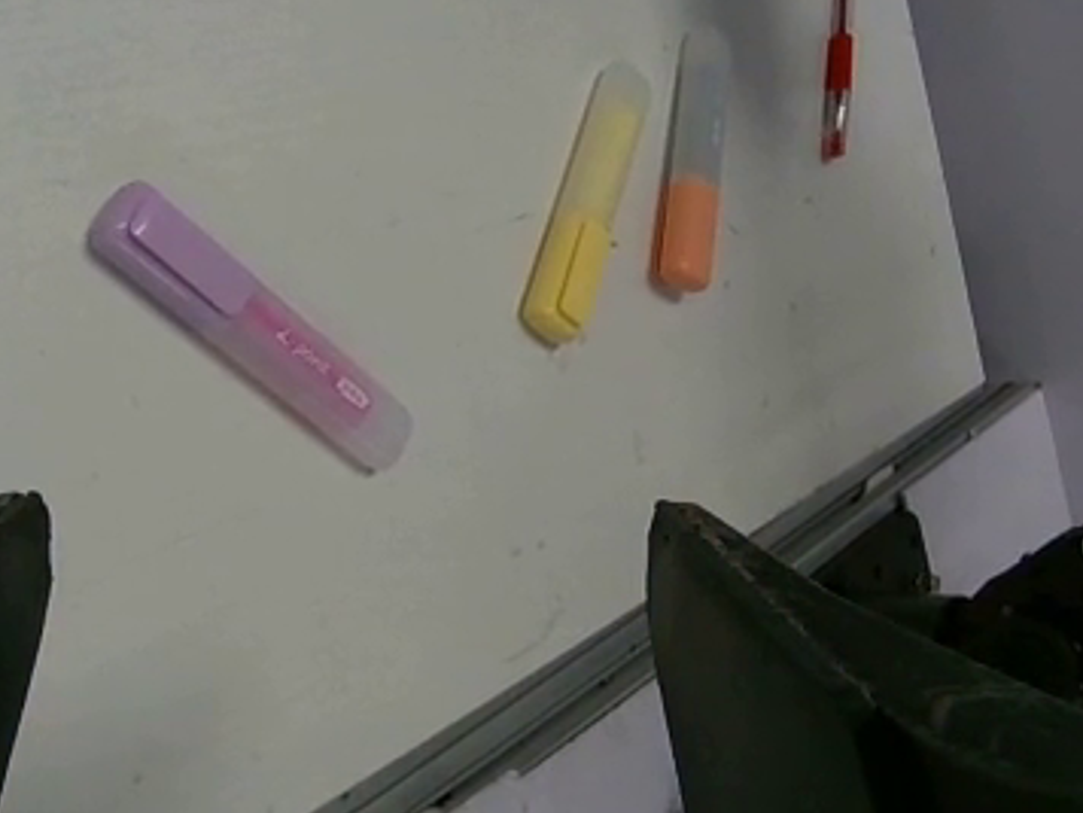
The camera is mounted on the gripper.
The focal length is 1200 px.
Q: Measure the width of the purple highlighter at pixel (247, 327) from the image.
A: 2.3 centimetres
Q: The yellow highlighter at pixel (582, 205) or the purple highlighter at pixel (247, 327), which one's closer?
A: The purple highlighter
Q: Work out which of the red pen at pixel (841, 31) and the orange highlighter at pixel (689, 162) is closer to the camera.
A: The orange highlighter
